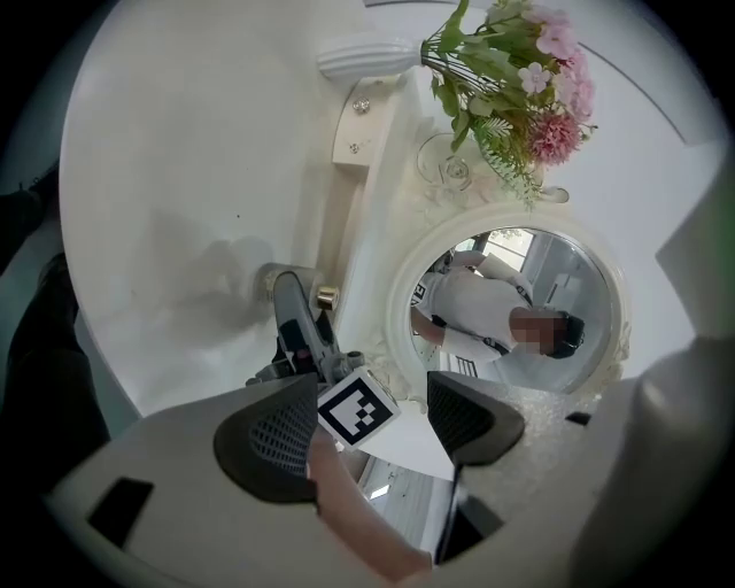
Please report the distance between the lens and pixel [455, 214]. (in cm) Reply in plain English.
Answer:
It's roughly 28 centimeters from the lens.
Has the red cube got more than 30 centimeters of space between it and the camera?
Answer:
I can't tell, because I don't see any red cube.
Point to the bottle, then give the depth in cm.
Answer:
[329, 300], 20 centimeters
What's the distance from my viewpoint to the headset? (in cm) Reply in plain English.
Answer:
I can't see the headset here.
